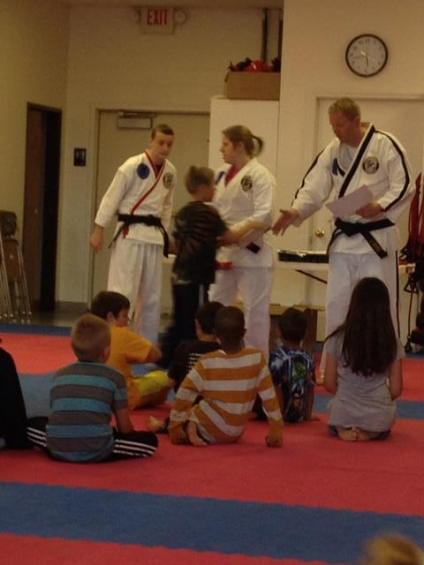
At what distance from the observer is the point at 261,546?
346 centimetres

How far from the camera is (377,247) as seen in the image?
6809 mm

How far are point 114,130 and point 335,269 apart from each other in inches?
273

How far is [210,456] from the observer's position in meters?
4.90

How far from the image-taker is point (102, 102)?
1324 cm

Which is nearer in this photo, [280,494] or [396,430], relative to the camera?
[280,494]

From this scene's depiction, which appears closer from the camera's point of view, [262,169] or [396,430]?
[396,430]

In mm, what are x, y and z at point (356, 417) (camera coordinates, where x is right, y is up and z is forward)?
(689, -642, 5508)

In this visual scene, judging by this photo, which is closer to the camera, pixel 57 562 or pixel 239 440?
pixel 57 562

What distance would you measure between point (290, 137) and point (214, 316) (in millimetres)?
5205

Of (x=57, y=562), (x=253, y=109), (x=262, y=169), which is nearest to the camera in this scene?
(x=57, y=562)

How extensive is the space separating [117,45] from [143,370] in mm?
6114

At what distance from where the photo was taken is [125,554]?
129 inches

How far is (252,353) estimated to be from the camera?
5.16 m

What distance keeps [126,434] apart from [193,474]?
388 millimetres

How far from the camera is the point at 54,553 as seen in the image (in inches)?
130

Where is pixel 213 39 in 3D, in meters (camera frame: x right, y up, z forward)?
(0.01, 2.73, 12.95)

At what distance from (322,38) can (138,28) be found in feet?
10.6

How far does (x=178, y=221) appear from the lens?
665 cm

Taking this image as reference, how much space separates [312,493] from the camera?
425cm

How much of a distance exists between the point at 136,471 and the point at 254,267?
2.92 meters

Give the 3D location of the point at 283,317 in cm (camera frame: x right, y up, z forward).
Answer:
(37, -18, 592)

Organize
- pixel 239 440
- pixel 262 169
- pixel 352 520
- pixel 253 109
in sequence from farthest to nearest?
pixel 253 109, pixel 262 169, pixel 239 440, pixel 352 520
